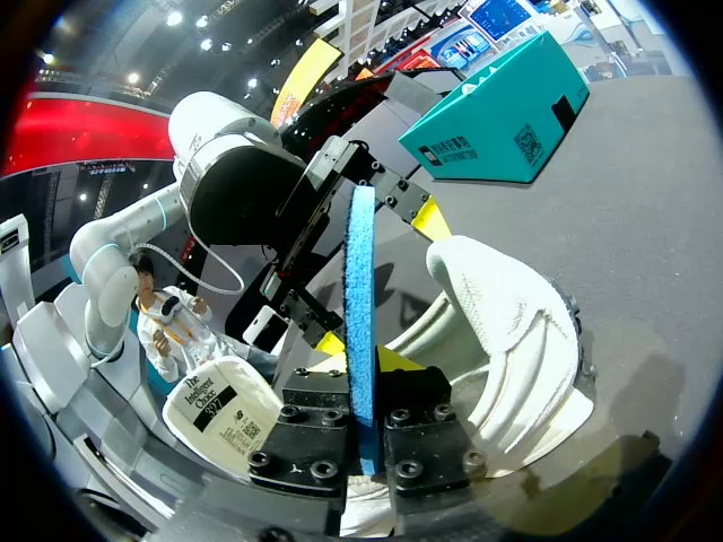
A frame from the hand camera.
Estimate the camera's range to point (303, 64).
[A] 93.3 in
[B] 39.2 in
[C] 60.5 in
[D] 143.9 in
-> D
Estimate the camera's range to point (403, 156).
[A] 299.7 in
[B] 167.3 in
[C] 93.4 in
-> C
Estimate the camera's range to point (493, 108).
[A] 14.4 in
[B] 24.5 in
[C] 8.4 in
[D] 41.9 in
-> C
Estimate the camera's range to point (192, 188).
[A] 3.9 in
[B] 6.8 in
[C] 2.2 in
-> A
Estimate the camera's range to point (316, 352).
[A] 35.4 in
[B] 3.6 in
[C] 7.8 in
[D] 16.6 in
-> D
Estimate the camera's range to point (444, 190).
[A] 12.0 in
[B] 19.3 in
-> B
